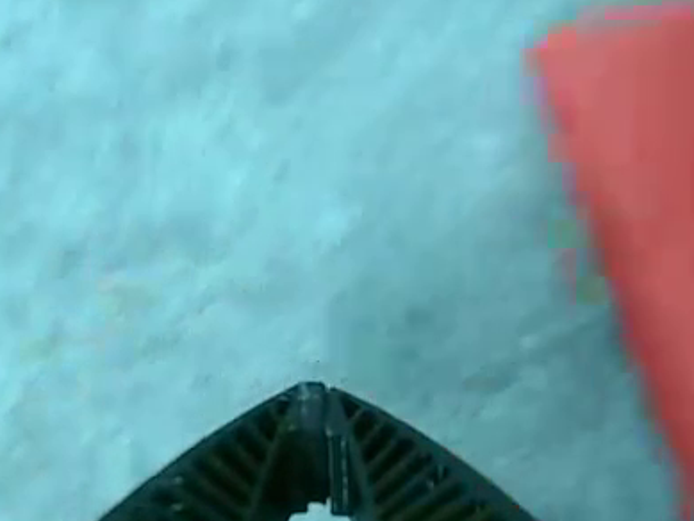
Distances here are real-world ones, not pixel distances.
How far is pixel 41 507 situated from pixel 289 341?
0.06 metres

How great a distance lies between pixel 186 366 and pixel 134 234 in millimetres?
30

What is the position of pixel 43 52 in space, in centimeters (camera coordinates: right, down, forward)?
(-6.5, -4.5, 17.7)

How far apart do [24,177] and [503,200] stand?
101mm

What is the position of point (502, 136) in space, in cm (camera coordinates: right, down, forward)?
(3.4, -2.7, 17.6)

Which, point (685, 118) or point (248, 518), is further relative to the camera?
point (685, 118)

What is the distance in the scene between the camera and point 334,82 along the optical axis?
0.581 feet

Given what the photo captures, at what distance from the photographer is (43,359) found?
6.53 inches

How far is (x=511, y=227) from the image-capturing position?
173 millimetres

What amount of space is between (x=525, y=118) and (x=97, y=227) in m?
0.09

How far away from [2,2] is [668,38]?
14.0 cm

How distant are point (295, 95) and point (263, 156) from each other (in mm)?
15

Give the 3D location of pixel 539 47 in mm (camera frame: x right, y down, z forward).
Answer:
(42, -46, 176)

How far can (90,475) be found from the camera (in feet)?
0.53

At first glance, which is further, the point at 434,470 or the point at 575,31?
the point at 575,31

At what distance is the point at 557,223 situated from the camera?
0.567 feet

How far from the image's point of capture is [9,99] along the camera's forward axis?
0.17 metres

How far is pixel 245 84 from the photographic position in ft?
0.58

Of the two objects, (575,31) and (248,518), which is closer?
(248,518)

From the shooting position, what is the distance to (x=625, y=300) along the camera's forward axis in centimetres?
16.3

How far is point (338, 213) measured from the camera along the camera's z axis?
0.565ft
